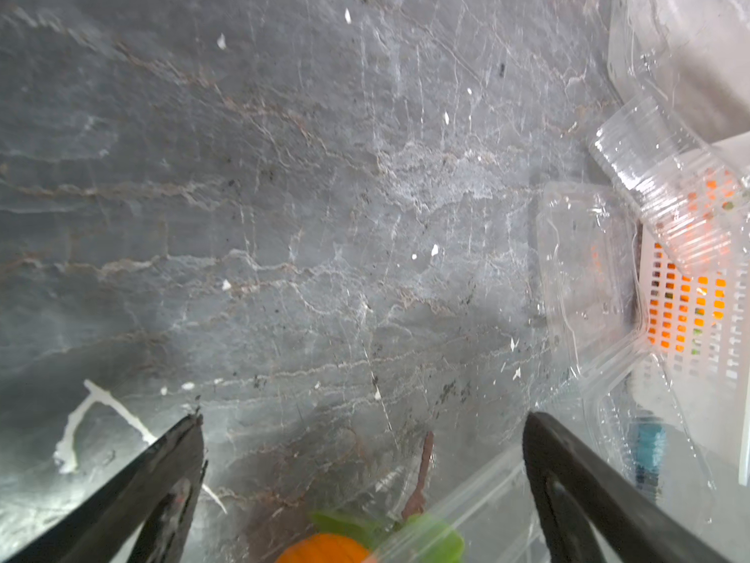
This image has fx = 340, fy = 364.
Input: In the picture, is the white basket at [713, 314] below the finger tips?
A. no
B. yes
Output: A
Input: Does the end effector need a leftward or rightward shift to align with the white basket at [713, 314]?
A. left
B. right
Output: B
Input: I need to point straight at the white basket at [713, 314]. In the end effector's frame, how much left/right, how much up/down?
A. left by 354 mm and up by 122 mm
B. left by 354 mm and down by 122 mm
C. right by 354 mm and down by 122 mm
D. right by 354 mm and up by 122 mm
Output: C
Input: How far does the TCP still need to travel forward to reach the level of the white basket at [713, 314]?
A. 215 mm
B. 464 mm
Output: A
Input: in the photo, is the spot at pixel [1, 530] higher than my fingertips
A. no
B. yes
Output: A
